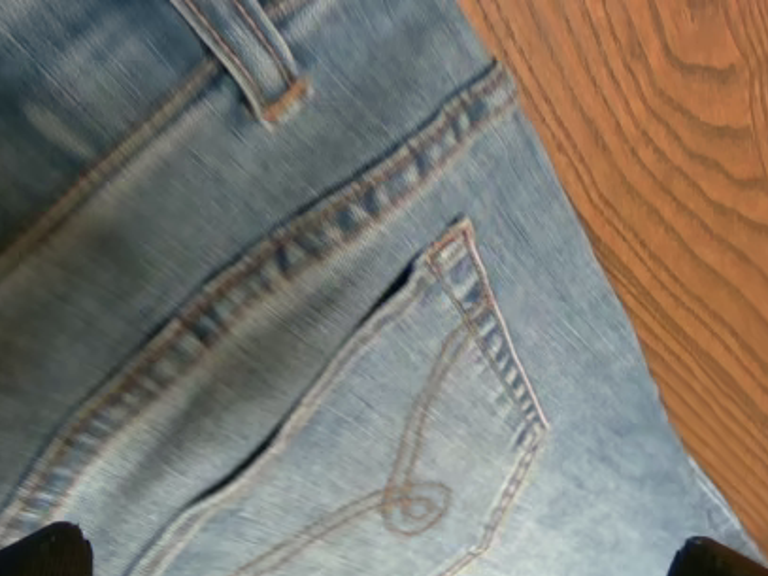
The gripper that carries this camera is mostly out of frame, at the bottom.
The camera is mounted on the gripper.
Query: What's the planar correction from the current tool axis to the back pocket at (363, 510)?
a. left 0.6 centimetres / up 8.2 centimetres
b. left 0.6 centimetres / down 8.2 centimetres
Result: b
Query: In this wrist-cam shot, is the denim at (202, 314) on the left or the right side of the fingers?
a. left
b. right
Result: a
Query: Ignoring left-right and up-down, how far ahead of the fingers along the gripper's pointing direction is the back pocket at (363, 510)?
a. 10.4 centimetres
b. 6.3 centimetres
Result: a
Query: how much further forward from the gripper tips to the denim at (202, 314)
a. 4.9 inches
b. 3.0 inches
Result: b
